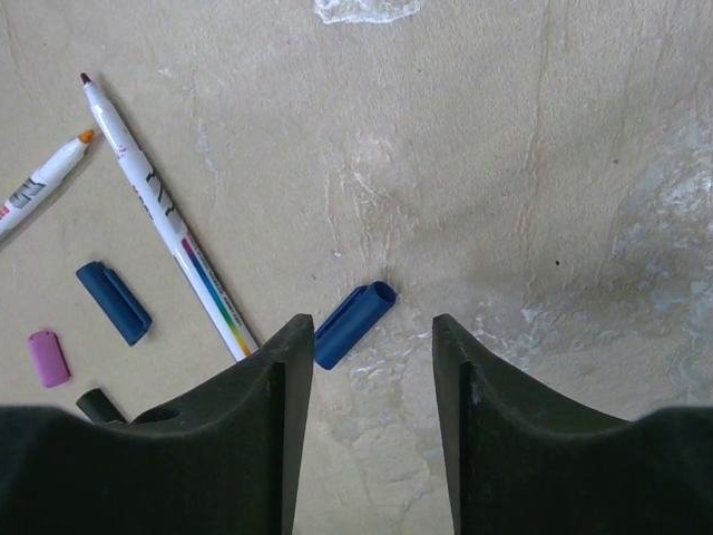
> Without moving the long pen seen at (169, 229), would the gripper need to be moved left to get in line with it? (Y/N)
Y
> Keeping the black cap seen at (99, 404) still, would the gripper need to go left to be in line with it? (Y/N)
Y
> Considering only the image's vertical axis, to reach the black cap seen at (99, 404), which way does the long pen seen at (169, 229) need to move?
down
